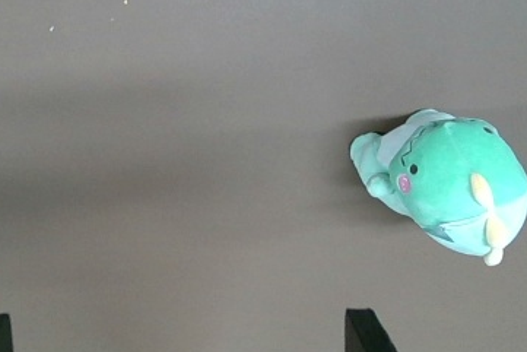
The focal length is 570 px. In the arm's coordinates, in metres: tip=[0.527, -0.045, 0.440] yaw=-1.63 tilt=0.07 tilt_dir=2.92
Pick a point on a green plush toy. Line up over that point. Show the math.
Green plush toy: pixel (444, 171)
Where the gripper would land: (206, 97)
Offset right in the picture ≈ 0.186 m
Offset up in the picture ≈ -0.034 m
Picture right, in the arm's axes = (cos(yaw), sin(yaw)) = (cos(-1.63), sin(-1.63)) = (-0.059, -0.998)
Picture up, in the arm's axes = (-sin(yaw), cos(yaw)) = (0.998, -0.059)
Move = offset right · picture right + offset up · picture up = 0.186 · (-0.059, -0.998) + (-0.034) · (0.998, -0.059) = (-0.045, -0.184) m
Goal = tip + move = (0.527, -0.045) + (-0.045, -0.184) = (0.482, -0.229) m
Distance to move = √((-0.045)² + (-0.184)²) = 0.189 m
Lined up before the move (within 0.02 m)? 0.189 ≥ 0.02, so no
